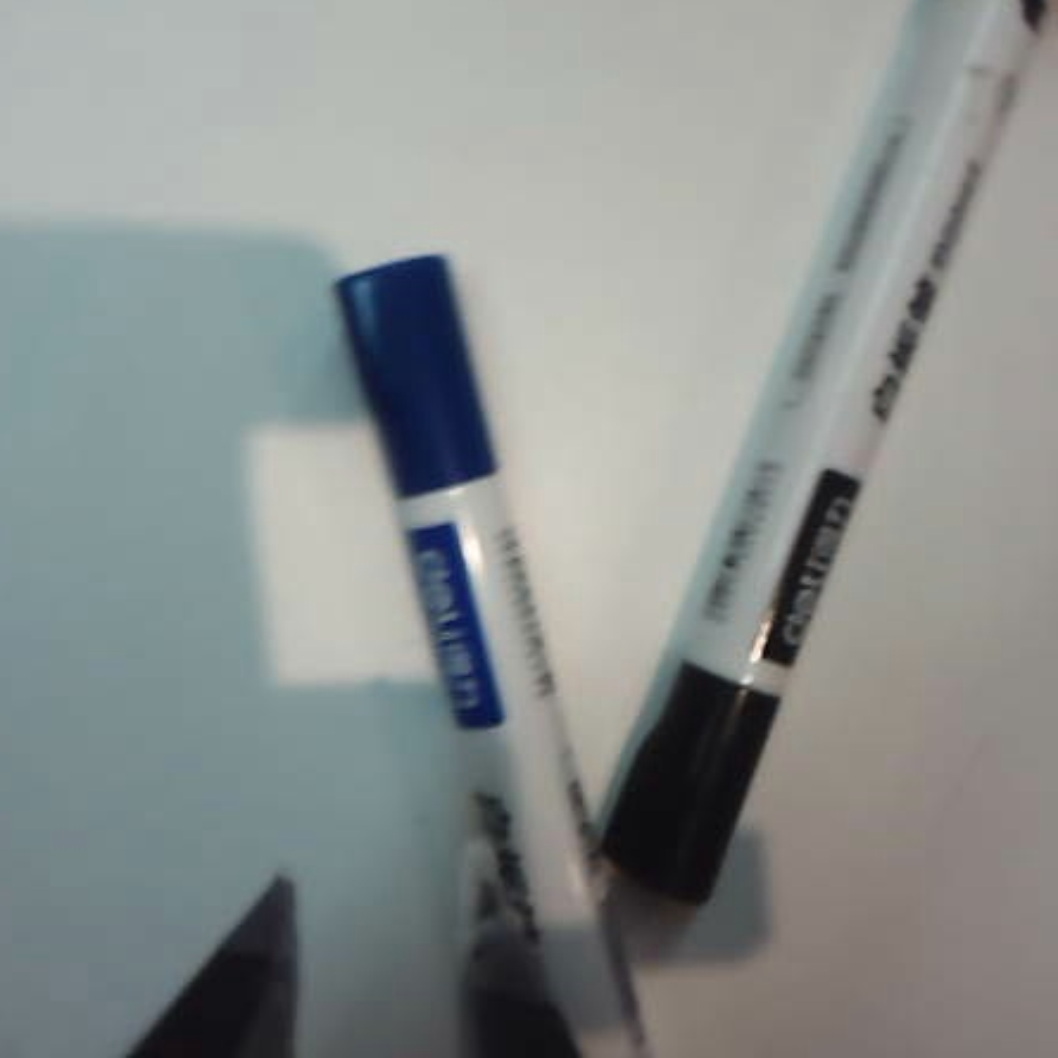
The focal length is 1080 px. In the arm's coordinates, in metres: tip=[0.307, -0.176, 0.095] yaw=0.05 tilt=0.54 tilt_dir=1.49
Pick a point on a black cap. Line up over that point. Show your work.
Black cap: at (683, 795)
Spot straight below the gripper: (391, 757)
Offset right in the image ≈ 0.041 m
Offset up in the image ≈ -0.003 m
Image right, in the arm's axes = (cos(yaw), sin(yaw)) = (cos(0.05), sin(0.05)) = (0.999, 0.050)
Image up, in the arm's axes = (-sin(yaw), cos(yaw)) = (-0.050, 0.999)
Move = offset right × image right + offset up × image up = 0.041 × (0.999, 0.050) + (-0.003) × (-0.050, 0.999) = (0.041, -0.001) m
New position = tip + move = (0.307, -0.176) + (0.041, -0.001) = (0.348, -0.177) m
Length of the move = √(0.041² + (-0.001)²) = 0.041 m
Lined up before moving (within 0.02 m)? 0.041 ≥ 0.02, so no
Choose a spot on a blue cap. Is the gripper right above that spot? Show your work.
Blue cap: at (398, 307)
Spot straight below the gripper: (391, 757)
Offset right in the image ≈ -0.001 m
Offset up in the image ≈ 0.064 m
Image right, in the arm's axes = (cos(yaw), sin(yaw)) = (cos(0.05), sin(0.05)) = (0.999, 0.050)
Image up, in the arm's axes = (-sin(yaw), cos(yaw)) = (-0.050, 0.999)
Move = offset right × image right + offset up × image up = -0.001 × (0.999, 0.050) + 0.064 × (-0.050, 0.999) = (-0.004, 0.064) m
New position = tip + move = (0.307, -0.176) + (-0.004, 0.064) = (0.303, -0.112) m
Length of the move = √((-0.004)² + 0.064²) = 0.064 m
Lined up (within 0.02 m)? 0.064 ≥ 0.02, so no
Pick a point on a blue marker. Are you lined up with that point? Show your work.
Blue marker: at (529, 814)
Spot straight below the gripper: (391, 757)
Offset right in the image ≈ 0.020 m
Offset up in the image ≈ -0.005 m
Image right, in the arm's axes = (cos(yaw), sin(yaw)) = (cos(0.05), sin(0.05)) = (0.999, 0.050)
Image up, in the arm's axes = (-sin(yaw), cos(yaw)) = (-0.050, 0.999)
Move = offset right × image right + offset up × image up = 0.020 × (0.999, 0.050) + (-0.005) × (-0.050, 0.999) = (0.020, -0.004) m
New position = tip + move = (0.307, -0.176) + (0.020, -0.004) = (0.327, -0.180) m
Length of the move = √(0.020² + (-0.004)²) = 0.02040 m
Lined up (within 0.02 m)? 0.02040 ≥ 0.02, so no
